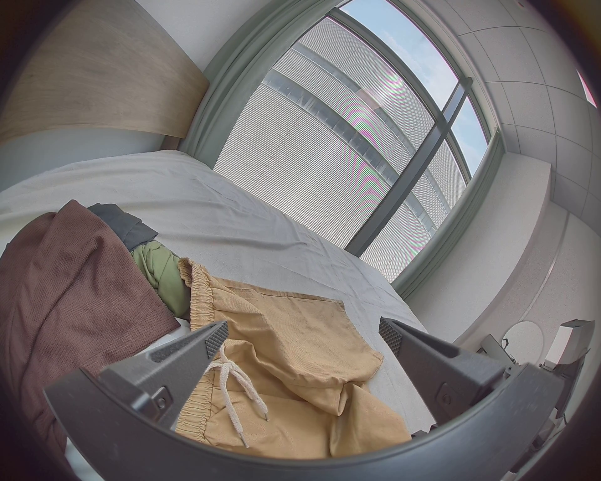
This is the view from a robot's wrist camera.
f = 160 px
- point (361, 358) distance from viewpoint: 0.311 m
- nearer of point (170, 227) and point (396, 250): Point (170, 227)
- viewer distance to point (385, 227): 1.286 m
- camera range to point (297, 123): 0.897 m
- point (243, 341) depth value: 0.177 m
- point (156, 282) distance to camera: 0.171 m
